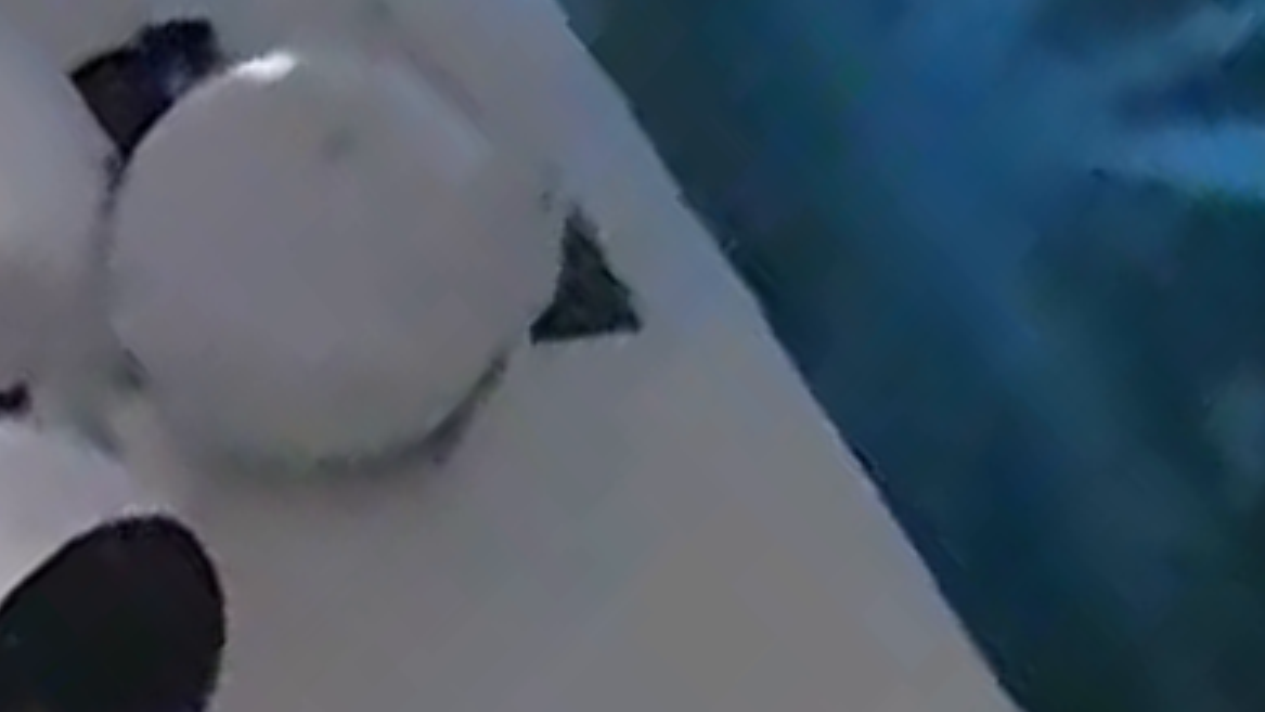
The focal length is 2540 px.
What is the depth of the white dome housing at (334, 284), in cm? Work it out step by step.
Edge pixels: (107, 257), (562, 257)
Actual size ≈ 13.4 cm
Apparent size = 562 − 107 = 455 px
Depth = focal length × actual size ÷ apparent size = 2540 × 13.4 ÷ 455 = 74.8 cm
